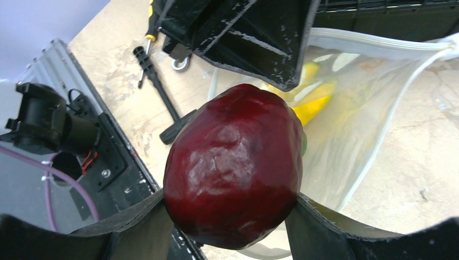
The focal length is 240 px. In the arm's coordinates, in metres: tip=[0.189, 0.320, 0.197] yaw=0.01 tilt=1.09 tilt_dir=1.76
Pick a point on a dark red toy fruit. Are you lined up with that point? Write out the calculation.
Dark red toy fruit: at (236, 162)
Spot straight below the gripper: (229, 190)
Error right in the picture ≈ 0.020 m
Error up in the picture ≈ 0.006 m
Picture right, in the arm's axes = (cos(yaw), sin(yaw)) = (cos(0.01), sin(0.01)) = (1.000, 0.010)
Picture up, in the arm's axes = (-sin(yaw), cos(yaw)) = (-0.010, 1.000)
Move = error right × picture right + error up × picture up = 0.020 × (1.000, 0.010) + 0.006 × (-0.010, 1.000) = (0.020, 0.006) m
Goal = tip + move = (0.189, 0.320) + (0.020, 0.006) = (0.209, 0.326) m
Distance to move = √(0.020² + 0.006²) = 0.021 m
Lined up (within 0.02 m)? 0.021 ≥ 0.02, so no
